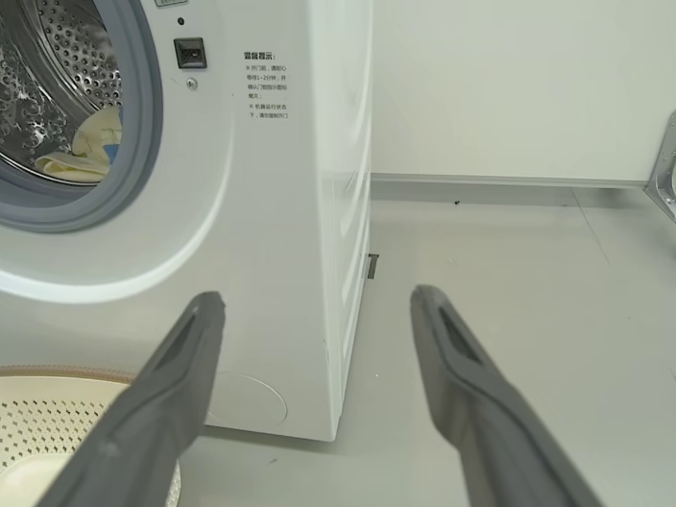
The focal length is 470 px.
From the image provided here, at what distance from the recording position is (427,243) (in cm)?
98.0

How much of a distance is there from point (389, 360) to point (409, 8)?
2.090 ft

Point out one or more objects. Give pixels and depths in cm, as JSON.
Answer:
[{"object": "white wheeled partition", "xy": [522, 40], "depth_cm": 89.0}]

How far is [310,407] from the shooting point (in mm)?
540

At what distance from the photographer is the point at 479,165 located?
1045 mm

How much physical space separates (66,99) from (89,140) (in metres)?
0.082

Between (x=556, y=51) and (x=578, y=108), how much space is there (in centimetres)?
12.8

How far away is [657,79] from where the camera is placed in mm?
910

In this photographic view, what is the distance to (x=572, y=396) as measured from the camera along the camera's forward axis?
0.666 meters

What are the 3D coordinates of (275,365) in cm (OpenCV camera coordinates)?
(-6.7, 11.8, 50.7)

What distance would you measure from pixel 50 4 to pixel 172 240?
1.550ft

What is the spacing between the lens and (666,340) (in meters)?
0.748

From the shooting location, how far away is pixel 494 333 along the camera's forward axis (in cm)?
76.3

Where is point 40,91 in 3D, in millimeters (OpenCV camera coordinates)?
(-420, -229, 643)

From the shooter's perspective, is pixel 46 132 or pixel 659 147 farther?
pixel 659 147

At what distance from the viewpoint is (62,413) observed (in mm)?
561

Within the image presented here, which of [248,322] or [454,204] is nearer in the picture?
[248,322]

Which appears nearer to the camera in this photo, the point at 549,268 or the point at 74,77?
the point at 74,77
